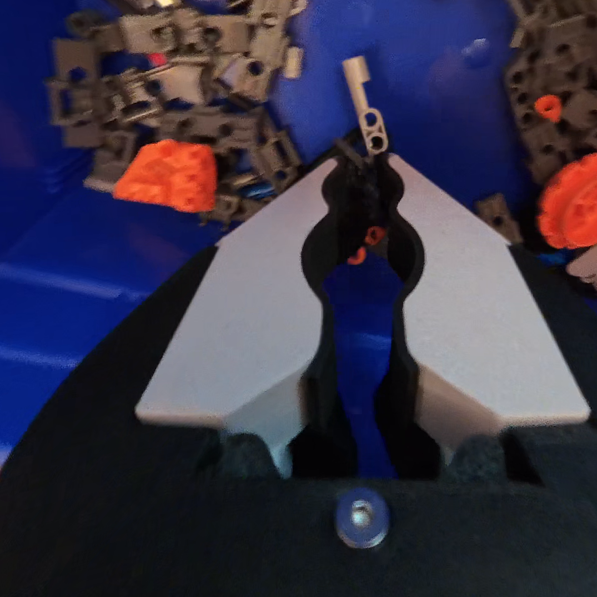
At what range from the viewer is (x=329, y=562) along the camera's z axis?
0.172 feet

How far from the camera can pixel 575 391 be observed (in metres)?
0.07

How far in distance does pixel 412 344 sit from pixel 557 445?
0.02 m

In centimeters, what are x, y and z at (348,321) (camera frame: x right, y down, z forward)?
(2.0, 0.7, 16.8)

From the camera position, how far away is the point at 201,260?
9.5 centimetres

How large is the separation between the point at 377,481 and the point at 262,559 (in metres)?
0.01

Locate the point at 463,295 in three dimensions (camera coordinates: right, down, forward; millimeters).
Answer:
(31, -1, 81)

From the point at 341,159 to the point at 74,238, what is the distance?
0.10 m

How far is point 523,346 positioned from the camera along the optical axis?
7.1cm

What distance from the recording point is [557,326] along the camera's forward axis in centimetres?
7.3

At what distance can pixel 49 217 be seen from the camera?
170 millimetres

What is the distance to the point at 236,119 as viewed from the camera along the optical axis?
0.15m

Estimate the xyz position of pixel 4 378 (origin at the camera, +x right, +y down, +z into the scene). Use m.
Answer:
(-0.074, 0.018, 0.137)

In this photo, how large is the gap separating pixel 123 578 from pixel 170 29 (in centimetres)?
13.2

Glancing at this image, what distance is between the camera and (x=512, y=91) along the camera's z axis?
0.438 feet

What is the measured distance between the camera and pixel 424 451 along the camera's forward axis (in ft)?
0.42
